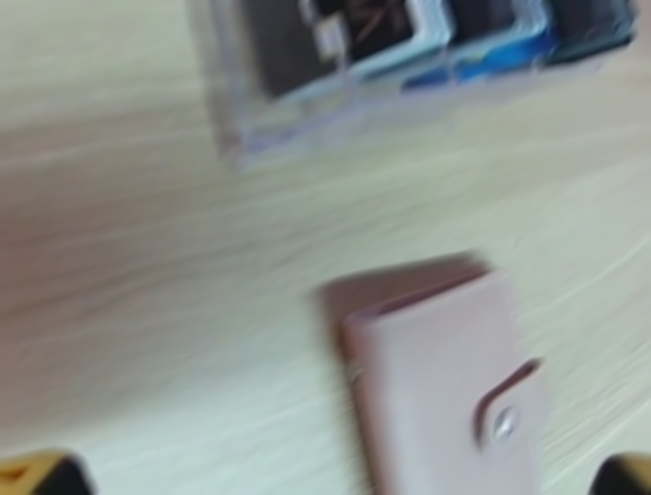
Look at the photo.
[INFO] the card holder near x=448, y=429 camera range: 7.5in.
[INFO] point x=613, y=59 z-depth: 12.0in.
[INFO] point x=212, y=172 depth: 6.9in.
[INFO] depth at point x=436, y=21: 5.9in.
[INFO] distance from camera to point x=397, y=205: 8.3in.
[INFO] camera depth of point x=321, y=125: 7.7in.
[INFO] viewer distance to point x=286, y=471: 7.0in.
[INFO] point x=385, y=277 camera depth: 8.0in.
